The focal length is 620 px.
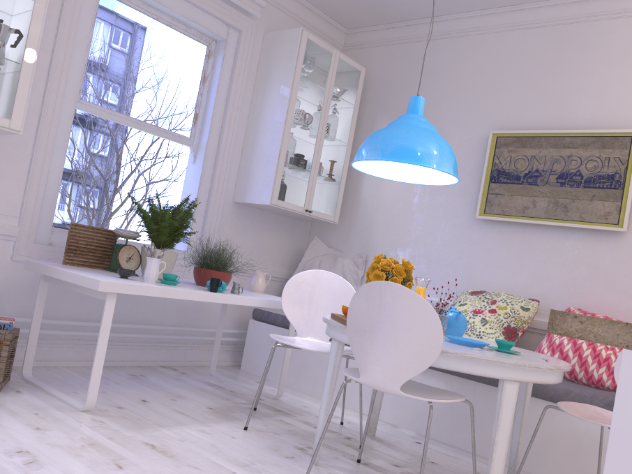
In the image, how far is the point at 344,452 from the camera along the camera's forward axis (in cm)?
297

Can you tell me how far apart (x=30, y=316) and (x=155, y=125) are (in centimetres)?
152

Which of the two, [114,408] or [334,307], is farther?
[334,307]

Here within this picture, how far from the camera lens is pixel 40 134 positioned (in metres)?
3.49

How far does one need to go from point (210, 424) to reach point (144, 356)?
1.32m

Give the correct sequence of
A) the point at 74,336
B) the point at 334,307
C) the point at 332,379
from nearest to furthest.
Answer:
the point at 332,379 < the point at 334,307 < the point at 74,336

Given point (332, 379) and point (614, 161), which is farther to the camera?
point (614, 161)

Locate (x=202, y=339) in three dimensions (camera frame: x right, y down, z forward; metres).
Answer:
(-0.83, 0.75, 4.50)

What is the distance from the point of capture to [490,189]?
433 cm

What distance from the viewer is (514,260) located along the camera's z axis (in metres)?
4.21

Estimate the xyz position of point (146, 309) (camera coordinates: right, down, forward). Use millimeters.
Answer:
(-1149, 493, 4176)

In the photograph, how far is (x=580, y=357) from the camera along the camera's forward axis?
3379mm

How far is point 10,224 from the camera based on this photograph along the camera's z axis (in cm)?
341

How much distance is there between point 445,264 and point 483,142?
36.3 inches

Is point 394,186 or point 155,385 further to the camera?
point 394,186

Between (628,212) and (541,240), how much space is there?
557mm

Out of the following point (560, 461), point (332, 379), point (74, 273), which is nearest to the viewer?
point (332, 379)

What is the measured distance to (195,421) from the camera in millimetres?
3025

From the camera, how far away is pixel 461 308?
3975 millimetres

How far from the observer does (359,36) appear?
535cm

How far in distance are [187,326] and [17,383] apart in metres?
1.47

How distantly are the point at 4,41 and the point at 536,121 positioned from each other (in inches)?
129

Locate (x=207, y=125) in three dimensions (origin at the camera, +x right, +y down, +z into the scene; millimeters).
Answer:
(-790, -812, 4497)
